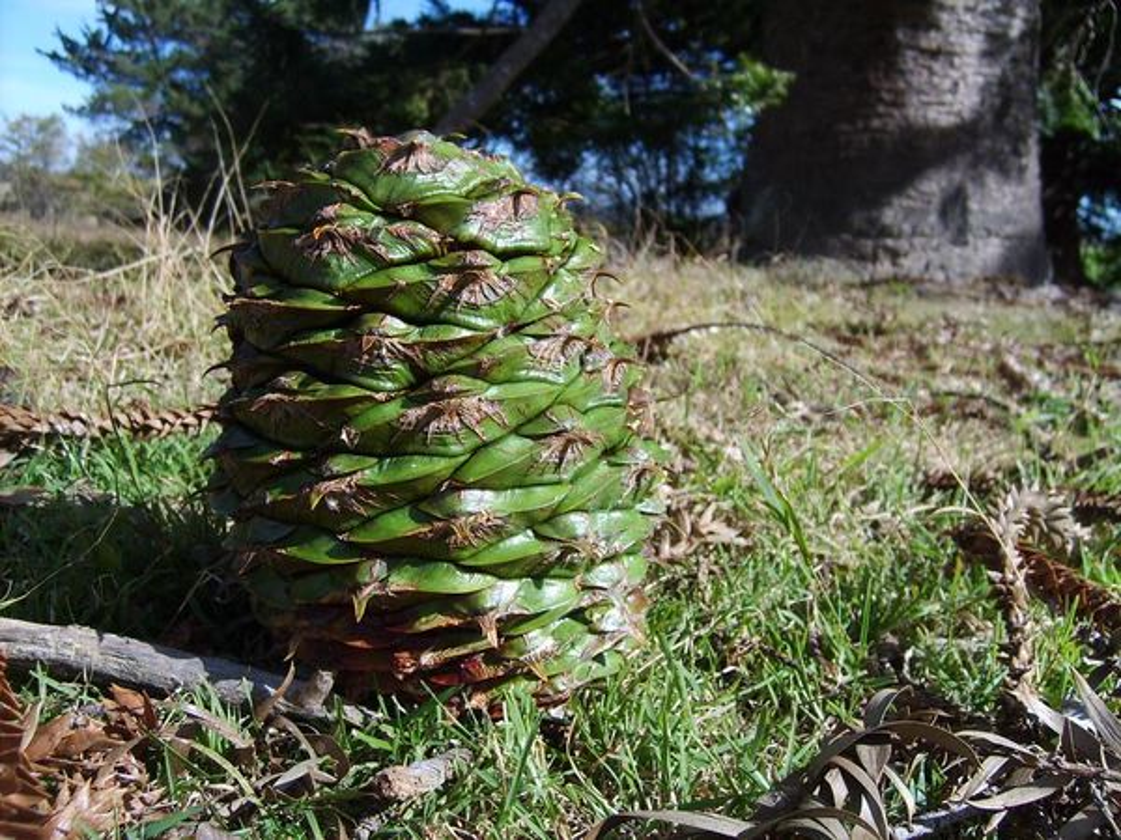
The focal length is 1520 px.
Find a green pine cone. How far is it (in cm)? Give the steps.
Location: (430, 430)
Endpoints: (363, 133), (492, 693)
Span in the image = √((492 - 363)² + (693 - 133)²) = 575 px
Actual span ≈ 25.7 cm
Distance from the camera = focal length × actual span / span in the image = 1520 × 25.7 / 575 = 67.9 cm
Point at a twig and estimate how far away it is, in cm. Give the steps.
Location: (419, 775)
Endpoints: (374, 792), (471, 756)
Span in the image = √((471 - 374)² + (792 - 756)²) = 103 px
Actual span ≈ 4.4 cm
Distance from the camera = focal length × actual span / span in the image = 1520 × 4.4 / 103 = 64.9 cm
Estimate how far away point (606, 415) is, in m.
0.71
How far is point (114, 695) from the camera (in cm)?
68.6
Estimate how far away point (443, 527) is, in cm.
66.5
